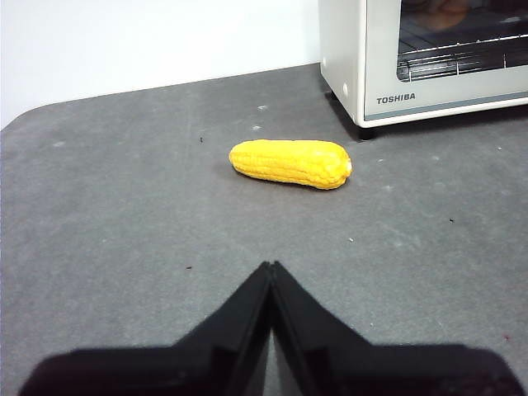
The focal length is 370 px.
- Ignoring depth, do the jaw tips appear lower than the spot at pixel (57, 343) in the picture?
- No.
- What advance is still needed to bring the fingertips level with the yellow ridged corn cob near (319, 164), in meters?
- Close to 0.226m.
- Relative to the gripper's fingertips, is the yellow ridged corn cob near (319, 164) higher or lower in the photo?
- In the photo, the yellow ridged corn cob near (319, 164) appears higher than the gripper's fingertips.
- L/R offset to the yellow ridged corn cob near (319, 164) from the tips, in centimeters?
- Best guess: 4.4cm to the right.
